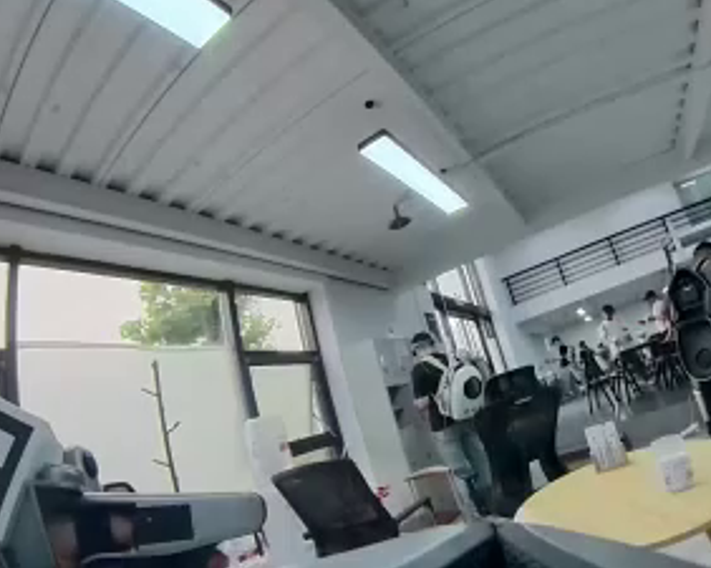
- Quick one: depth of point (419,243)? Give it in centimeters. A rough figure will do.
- 456 centimeters.
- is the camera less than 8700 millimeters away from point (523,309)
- Yes.
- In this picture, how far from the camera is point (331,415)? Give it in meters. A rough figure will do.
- 3.91 meters.
